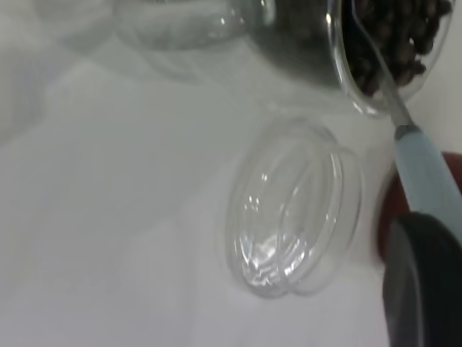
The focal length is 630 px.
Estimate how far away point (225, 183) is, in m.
0.274
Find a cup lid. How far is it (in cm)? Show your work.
Position in the image: (296, 198)
Edges: (268, 297), (317, 125)
Span in pixels = √((317 - 268)² + (297 - 125)²) = 179 px
Real span ≈ 9.0 cm
Depth = focal length × real span / span in pixels = 630 × 9.0 / 179 = 31.7 cm
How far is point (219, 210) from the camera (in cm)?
27.4
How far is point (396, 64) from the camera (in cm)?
20.4
